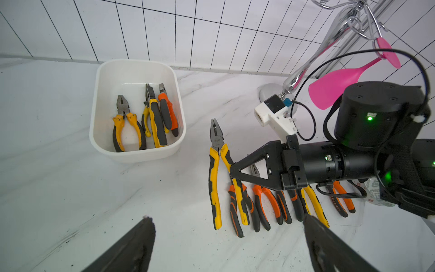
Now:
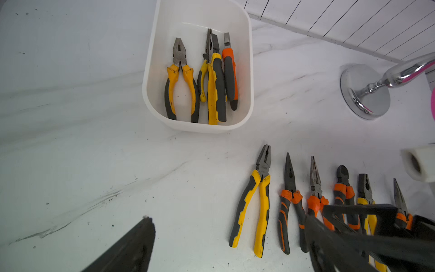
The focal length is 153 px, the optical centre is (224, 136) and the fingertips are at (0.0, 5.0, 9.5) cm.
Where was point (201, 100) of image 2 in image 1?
[147, 136]
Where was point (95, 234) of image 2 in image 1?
out of view
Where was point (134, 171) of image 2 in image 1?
[90, 209]
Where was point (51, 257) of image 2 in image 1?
out of view
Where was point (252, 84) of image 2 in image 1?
[183, 113]
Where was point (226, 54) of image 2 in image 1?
[161, 97]
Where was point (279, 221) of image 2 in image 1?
[230, 212]
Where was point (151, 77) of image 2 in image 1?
[97, 128]
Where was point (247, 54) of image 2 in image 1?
[177, 95]
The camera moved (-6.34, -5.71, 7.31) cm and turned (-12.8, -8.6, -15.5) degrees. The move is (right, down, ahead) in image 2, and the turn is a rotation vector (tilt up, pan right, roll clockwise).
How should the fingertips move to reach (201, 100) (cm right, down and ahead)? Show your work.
Match in image 1: (147, 136)
Lens distortion: small
Without the rotation = (147, 136) rotated by (12.8, 8.6, 15.5) degrees = (179, 85)
Disparity in x = 179 - 201 = -22 px
Pixels from centre = 179 - 224 = -45 px
Depth = (focal length * move right - pixels from centre * move ahead) / disparity = (153 * (-6.34) - (-45) * 7.31) / (-22) = (-970.02 - (-328.95)) / (-22) = -641.07 / (-22) = 29.1 cm
Right of the camera ~ -4.4 cm
Down from the camera ~ -6.4 cm
From the fingertips = (right, down, depth) - fingertips = (-4.4, -6.4, 29.1) - (0.0, 5.0, 9.5) = (-4.4, -11.4, 19.6) cm
Is that point where the fingertips would close? no
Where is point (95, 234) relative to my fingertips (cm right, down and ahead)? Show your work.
Match in image 1: out of view, so can't triangulate
Depth ~ 20.6 cm
Right of the camera ~ -17.6 cm
Down from the camera ~ 12.4 cm
From the fingertips = (right, down, depth) - fingertips = (-17.6, 12.4, 20.6) - (0.0, 5.0, 9.5) = (-17.6, 7.4, 11.1) cm
Is that point where the fingertips would close? no
